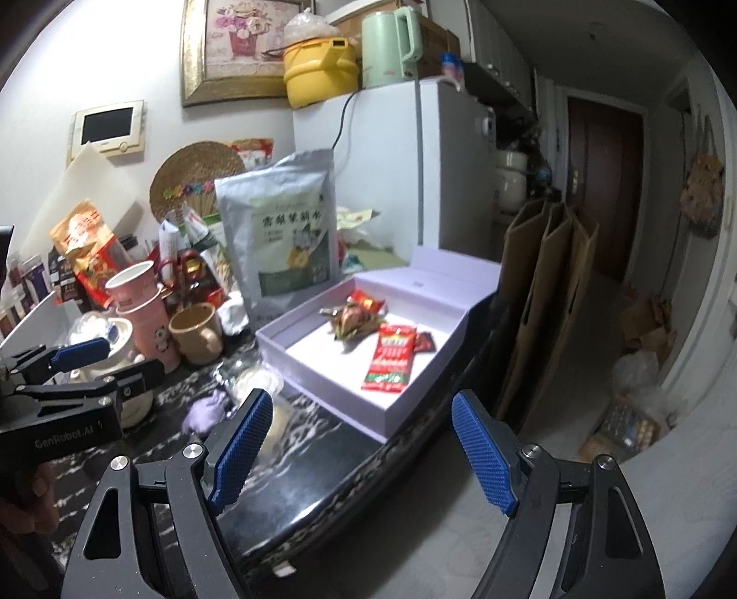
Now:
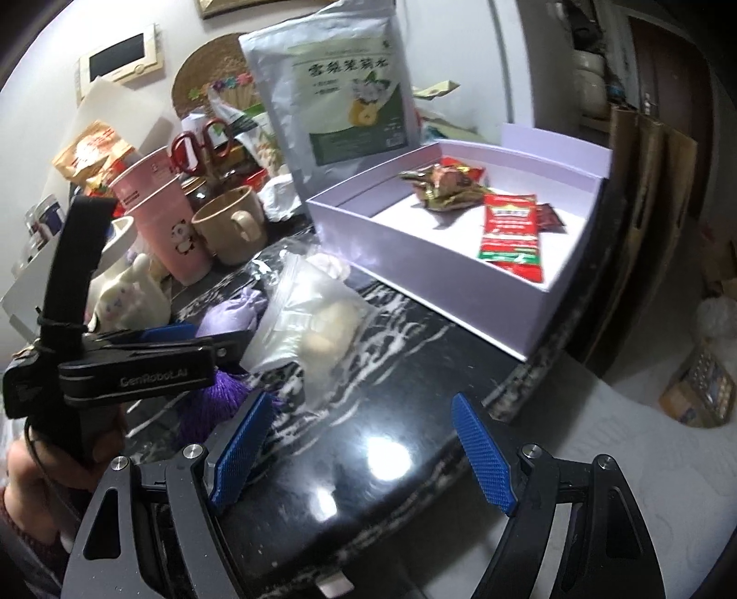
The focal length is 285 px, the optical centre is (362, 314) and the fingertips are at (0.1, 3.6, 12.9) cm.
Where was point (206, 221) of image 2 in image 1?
[182, 333]
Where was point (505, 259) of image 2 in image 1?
[381, 380]
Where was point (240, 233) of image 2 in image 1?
[206, 345]
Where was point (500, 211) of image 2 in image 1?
[387, 341]
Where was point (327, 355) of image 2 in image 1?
[271, 438]
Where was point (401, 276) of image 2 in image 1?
[315, 391]
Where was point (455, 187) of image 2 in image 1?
[357, 323]
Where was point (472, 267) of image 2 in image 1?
[350, 396]
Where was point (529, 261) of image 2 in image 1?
[397, 382]
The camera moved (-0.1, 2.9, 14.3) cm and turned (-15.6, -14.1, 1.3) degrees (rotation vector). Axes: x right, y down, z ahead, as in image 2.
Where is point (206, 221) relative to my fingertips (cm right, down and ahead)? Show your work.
Match in image 1: (182, 333)
Lens distortion: too large to triangulate
Depth ≈ 26.7 cm
Right of the camera ≈ -17.3 cm
Down from the camera ≈ -10.3 cm
Offset = (right, down, depth) - fingertips = (-17.3, -10.3, 26.7) - (0.1, 3.6, 12.9) = (-17.4, -13.9, 13.8) cm
Would closing now pinch that exact spot? no
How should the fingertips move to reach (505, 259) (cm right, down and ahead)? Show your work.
Match in image 1: (381, 380)
Lens distortion: too large to triangulate
Depth ≈ 20.3 cm
Right of the camera ≈ 11.4 cm
Down from the camera ≈ -4.4 cm
Offset = (right, down, depth) - fingertips = (11.4, -4.4, 20.3) - (0.1, 3.6, 12.9) = (11.3, -8.0, 7.4) cm
Would closing now pinch that exact spot? no
